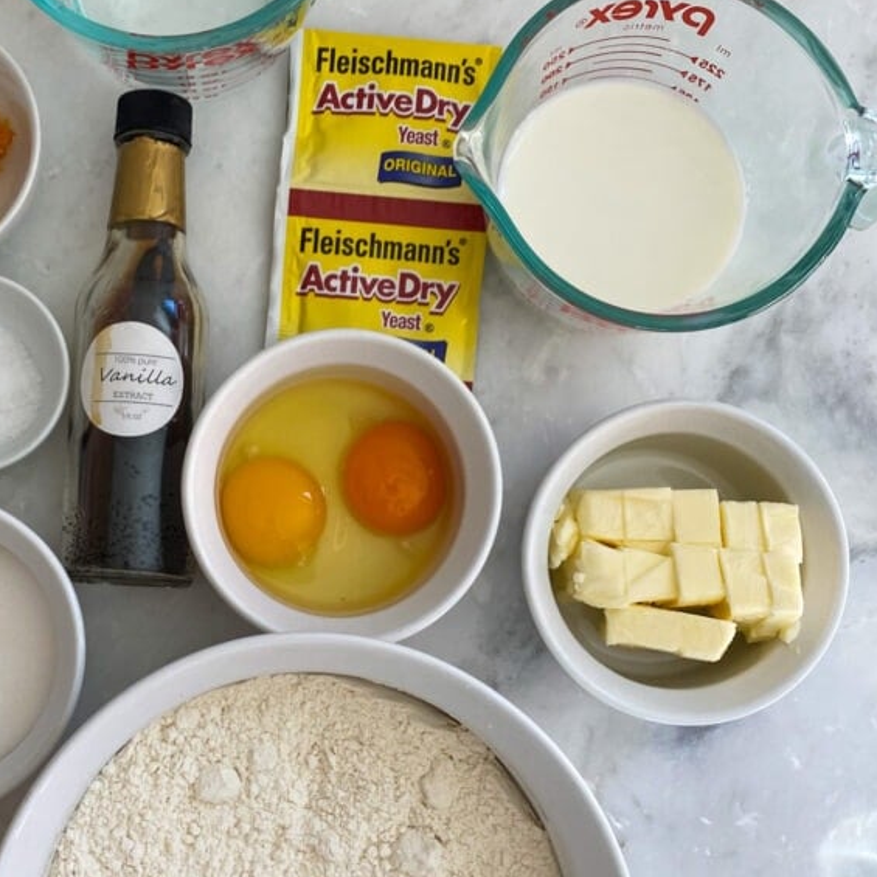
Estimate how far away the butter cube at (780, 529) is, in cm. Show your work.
Edges: (788, 503), (796, 563)
Physical size ≈ 2.1 cm
Apparent size = sqrt((796 - 788)^2 + (563 - 503)^2) = 61 px
Focal length ≈ 1200 px
Depth = focal length * physical size / apparent size = 1200 * 2.1 / 61 = 41.3 cm
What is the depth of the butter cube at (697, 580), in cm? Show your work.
Edges: (697, 546), (697, 608)
Physical size ≈ 2.2 cm
Apparent size = 608 - 546 = 62 px
Depth = focal length * physical size / apparent size = 1200 * 2.2 / 62 = 42.6 cm
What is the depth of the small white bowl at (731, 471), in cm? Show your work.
Edges: (520, 563), (848, 563)
Physical size ≈ 11.7 cm
Apparent size = 848 - 520 = 328 px
Depth = focal length * physical size / apparent size = 1200 * 11.7 / 328 = 42.8 cm
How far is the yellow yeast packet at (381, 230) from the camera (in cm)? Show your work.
Edges: (489, 45), (458, 377)
Physical size ≈ 12.8 cm
Apparent size = sqrt((489 - 458)^2 + (377 - 45)^2) = 333 px
Depth = focal length * physical size / apparent size = 1200 * 12.8 / 333 = 46.1 cm
